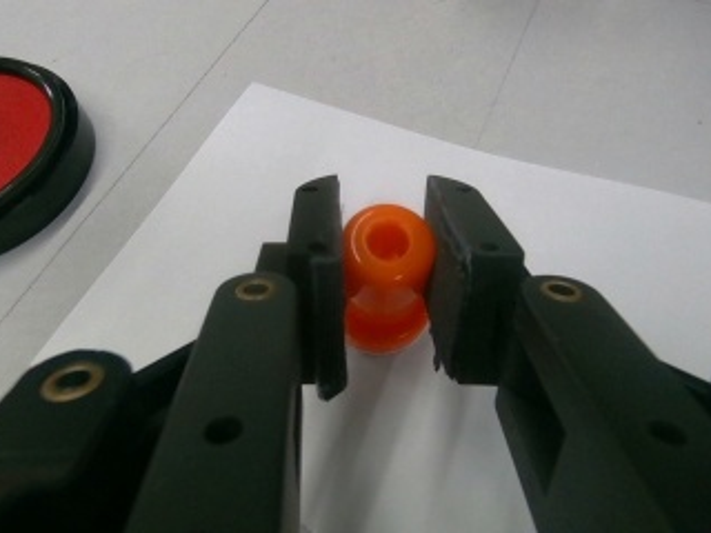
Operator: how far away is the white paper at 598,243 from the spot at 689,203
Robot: About 3.0 cm, straight-line.
